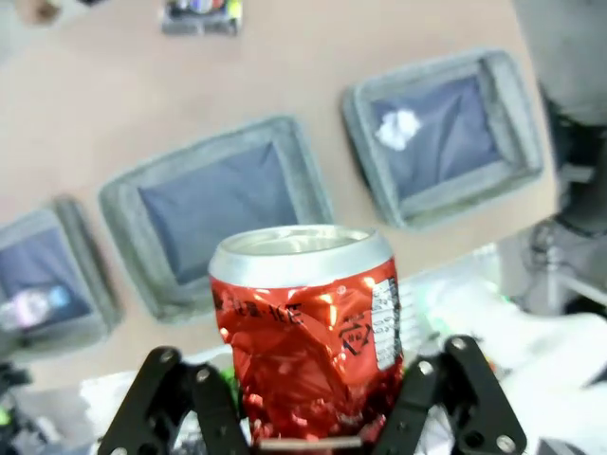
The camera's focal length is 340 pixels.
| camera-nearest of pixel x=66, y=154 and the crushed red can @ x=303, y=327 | crushed red can @ x=303, y=327 |
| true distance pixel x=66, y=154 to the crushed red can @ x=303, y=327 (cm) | 53 |
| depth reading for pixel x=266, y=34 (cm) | 44 |
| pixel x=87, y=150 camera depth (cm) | 44 |
